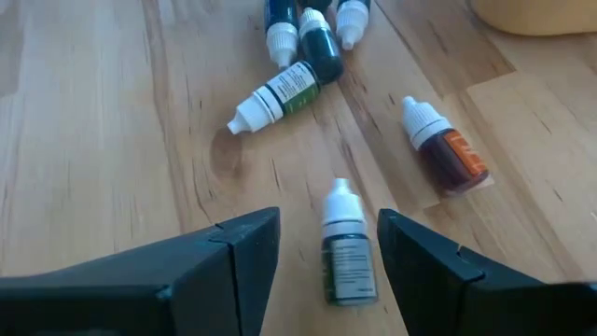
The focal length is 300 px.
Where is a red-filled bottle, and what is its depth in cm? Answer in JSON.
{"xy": [457, 166], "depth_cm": 11.8}
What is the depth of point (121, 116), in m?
0.169
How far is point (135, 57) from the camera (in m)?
0.189
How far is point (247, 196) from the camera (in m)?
0.141
